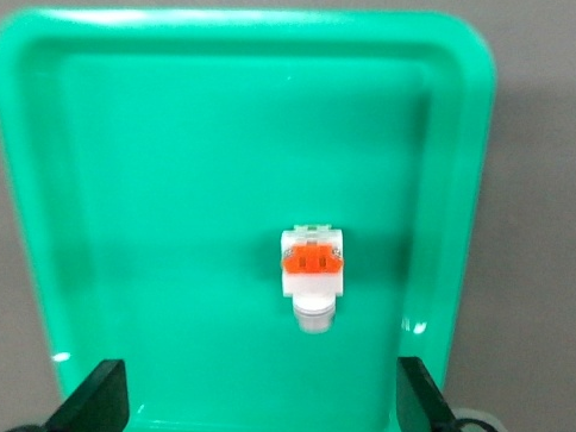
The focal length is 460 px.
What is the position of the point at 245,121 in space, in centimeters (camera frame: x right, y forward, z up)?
(-2.5, 27.1, 5.5)

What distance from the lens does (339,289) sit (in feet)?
0.91

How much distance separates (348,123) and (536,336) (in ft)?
0.66

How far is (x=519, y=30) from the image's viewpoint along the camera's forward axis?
0.24 meters

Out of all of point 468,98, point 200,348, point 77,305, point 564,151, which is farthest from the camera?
point 200,348

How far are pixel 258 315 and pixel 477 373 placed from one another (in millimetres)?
165

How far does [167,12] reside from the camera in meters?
0.23

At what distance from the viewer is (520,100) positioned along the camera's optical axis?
257mm

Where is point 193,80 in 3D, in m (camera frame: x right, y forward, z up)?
(-0.054, 0.264, 0.078)

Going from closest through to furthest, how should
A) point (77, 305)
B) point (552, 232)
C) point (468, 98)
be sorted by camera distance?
point (468, 98)
point (552, 232)
point (77, 305)

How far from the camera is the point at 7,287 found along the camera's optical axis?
32.9 centimetres

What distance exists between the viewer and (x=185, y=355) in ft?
1.12

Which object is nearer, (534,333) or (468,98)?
(468,98)

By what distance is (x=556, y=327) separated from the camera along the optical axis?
314 mm

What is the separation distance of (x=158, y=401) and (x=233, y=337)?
0.09 m

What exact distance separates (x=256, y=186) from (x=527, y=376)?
9.48 inches

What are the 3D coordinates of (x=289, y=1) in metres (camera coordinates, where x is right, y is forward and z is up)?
(0.001, 0.245, 0.114)

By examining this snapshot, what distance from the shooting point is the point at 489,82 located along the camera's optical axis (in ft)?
0.74

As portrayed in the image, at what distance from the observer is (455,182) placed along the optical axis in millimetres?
250

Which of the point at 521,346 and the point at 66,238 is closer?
the point at 66,238

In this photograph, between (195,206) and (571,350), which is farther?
(571,350)

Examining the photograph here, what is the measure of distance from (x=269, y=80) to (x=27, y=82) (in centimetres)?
13.2

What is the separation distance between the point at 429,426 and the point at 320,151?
0.609 feet
